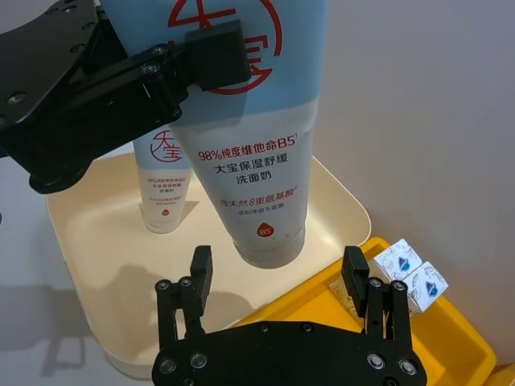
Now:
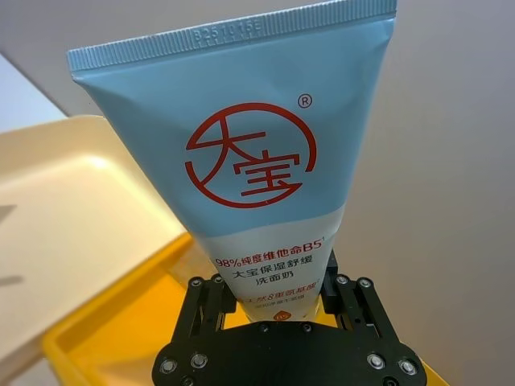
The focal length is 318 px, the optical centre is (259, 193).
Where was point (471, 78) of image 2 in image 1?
out of view
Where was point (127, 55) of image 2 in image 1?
moved
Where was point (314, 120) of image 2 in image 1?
moved
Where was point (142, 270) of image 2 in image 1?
[314, 282]
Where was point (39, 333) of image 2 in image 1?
[232, 325]
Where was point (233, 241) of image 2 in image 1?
moved
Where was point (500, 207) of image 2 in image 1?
out of view
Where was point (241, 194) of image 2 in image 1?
moved
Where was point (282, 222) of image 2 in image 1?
moved
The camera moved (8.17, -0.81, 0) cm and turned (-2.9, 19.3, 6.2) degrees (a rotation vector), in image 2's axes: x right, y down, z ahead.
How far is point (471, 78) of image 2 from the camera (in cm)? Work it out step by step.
Same point in image 1: out of view, so can't triangulate
Depth by eye ~ 24.2 cm
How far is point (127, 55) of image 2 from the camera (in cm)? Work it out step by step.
Same point in image 1: it moved, so can't triangulate
Depth by eye ~ 7.0 cm
